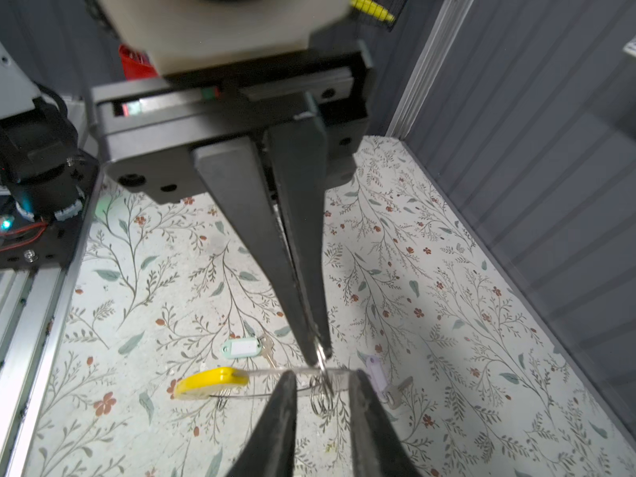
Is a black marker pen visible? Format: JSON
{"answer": false}
Find a pale green tag. Give the pixel, then the depth in centimeters. Format: JSON
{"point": [242, 347], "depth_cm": 34.1}
Point (x=336, y=359) or point (x=313, y=362): which one is nearer the camera? Format: JSON
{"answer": "point (x=313, y=362)"}
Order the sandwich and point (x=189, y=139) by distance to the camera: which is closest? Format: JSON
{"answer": null}
